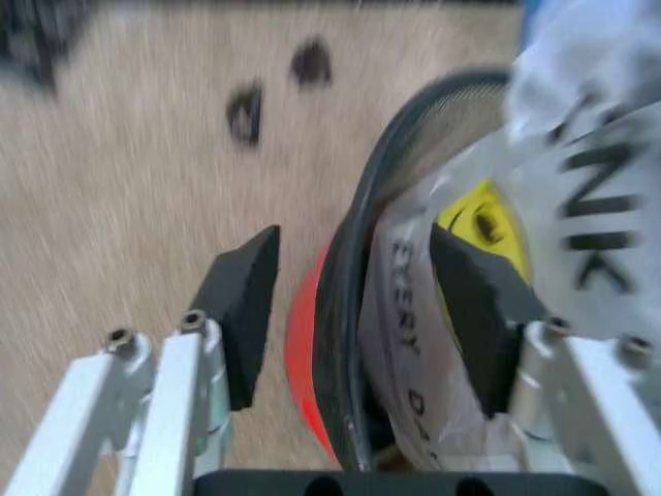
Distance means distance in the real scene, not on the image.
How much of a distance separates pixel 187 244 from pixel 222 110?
0.135 m

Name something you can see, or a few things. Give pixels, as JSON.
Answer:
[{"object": "garbage bag", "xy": [578, 207]}]

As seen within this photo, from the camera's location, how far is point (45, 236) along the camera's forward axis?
1.093 ft

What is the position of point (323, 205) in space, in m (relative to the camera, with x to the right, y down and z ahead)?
(-0.006, -0.044, 0.440)

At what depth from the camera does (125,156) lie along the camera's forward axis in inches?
14.61

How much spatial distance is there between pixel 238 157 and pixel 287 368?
0.659 ft

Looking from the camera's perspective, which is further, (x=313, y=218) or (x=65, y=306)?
(x=313, y=218)

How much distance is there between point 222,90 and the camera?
41.8cm

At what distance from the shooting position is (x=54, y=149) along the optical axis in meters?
0.349

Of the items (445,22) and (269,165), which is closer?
(269,165)

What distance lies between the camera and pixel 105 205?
0.356 meters

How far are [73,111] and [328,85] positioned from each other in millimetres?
309

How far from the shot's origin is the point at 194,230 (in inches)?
15.02

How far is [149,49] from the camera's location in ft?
1.307

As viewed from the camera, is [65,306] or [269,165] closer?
[65,306]

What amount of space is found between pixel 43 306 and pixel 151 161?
5.92 inches

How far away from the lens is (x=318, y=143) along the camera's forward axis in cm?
45.4

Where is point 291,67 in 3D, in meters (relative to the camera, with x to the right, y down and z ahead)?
(-0.050, -0.188, 0.457)
